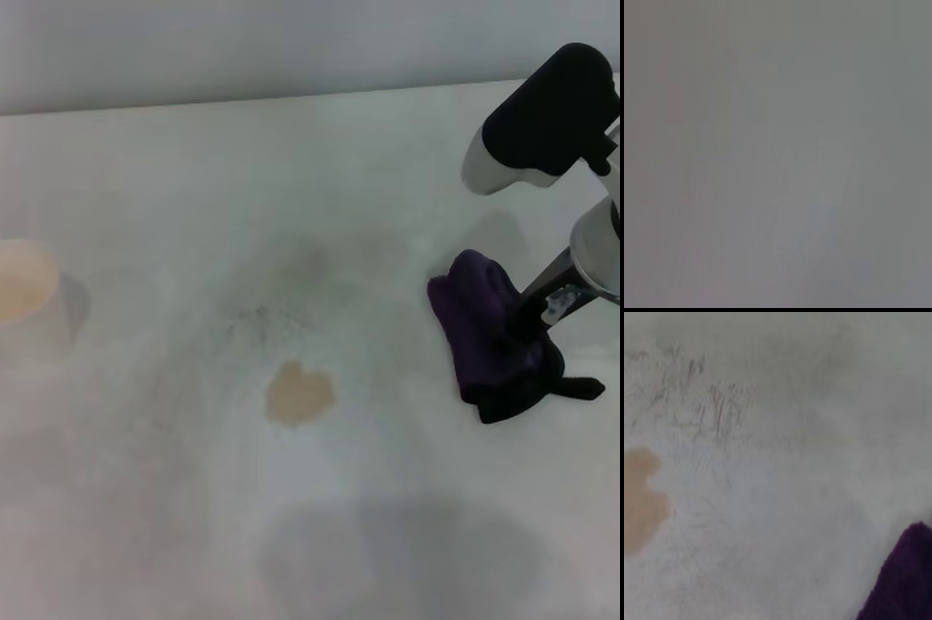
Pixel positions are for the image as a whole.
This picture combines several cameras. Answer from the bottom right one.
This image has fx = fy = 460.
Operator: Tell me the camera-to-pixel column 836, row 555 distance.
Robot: 22.2 cm
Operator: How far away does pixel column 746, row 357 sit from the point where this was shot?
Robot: 25.7 cm
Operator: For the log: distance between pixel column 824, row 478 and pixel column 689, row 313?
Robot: 12.4 cm
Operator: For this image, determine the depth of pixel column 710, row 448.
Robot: 24.1 cm
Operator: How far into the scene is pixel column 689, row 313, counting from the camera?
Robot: 26.7 cm
